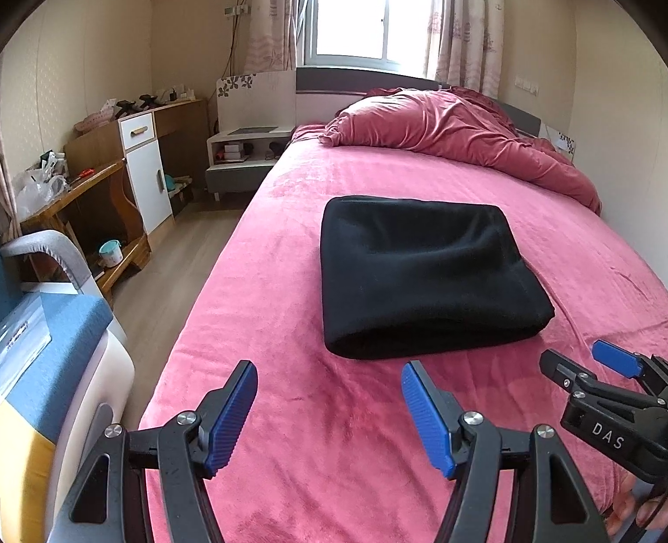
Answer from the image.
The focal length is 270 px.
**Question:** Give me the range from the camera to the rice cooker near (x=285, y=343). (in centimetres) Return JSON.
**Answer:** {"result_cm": null}

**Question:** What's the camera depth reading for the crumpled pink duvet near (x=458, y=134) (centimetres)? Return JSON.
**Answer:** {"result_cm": 93.0}

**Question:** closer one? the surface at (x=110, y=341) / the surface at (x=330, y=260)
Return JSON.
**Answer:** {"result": "surface at (x=330, y=260)"}

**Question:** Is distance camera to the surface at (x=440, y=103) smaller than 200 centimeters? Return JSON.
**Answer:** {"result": true}

